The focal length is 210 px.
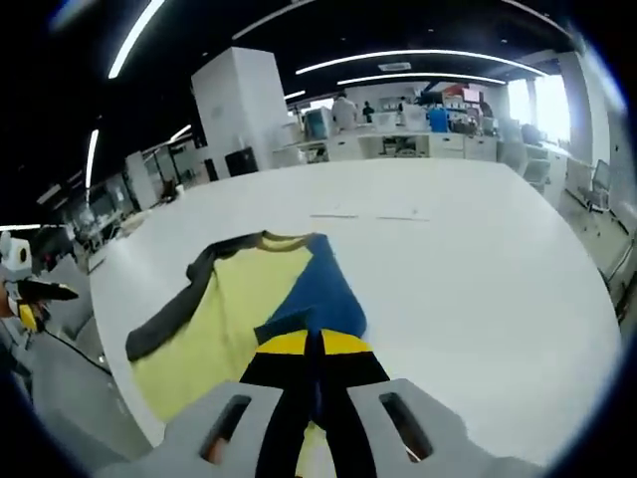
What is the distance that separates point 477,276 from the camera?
24.5cm

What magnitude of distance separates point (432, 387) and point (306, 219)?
0.45m

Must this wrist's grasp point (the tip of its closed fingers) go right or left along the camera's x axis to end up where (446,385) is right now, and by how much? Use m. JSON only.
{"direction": "right", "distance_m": 0.121}

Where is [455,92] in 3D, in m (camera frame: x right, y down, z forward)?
(5.379, -5.648, 5.173)

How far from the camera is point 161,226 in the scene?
85.4 cm

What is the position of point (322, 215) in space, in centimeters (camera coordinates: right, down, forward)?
(2.1, -6.1, 52.9)

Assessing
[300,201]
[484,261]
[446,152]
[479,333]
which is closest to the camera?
[479,333]

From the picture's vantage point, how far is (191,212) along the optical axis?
884 millimetres

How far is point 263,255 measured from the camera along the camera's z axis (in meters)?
0.42

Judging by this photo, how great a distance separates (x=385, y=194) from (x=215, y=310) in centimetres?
50.5

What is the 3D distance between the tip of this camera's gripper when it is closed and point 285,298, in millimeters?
188

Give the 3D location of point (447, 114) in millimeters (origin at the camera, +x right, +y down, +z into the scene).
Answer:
(1434, -1359, 1637)

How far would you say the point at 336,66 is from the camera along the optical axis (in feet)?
15.23

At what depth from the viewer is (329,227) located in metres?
0.47

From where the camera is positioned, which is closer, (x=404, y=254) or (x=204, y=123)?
(x=404, y=254)

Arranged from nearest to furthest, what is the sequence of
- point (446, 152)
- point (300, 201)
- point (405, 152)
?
point (300, 201) < point (446, 152) < point (405, 152)

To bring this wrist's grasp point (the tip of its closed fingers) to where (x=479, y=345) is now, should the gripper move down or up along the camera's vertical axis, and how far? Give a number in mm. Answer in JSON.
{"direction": "down", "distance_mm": 64}

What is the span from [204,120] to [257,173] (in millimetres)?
2610

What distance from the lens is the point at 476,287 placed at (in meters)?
0.23

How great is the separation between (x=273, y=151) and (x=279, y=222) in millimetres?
2688

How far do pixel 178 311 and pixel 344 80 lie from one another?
8.00m

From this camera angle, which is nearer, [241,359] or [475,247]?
[241,359]

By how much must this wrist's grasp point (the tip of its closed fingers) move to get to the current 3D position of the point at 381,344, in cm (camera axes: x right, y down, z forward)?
(6.5, 6.3, 8.3)

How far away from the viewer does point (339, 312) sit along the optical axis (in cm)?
24.6

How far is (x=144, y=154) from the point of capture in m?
5.52

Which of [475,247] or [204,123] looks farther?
[204,123]

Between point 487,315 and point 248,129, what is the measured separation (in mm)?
3119
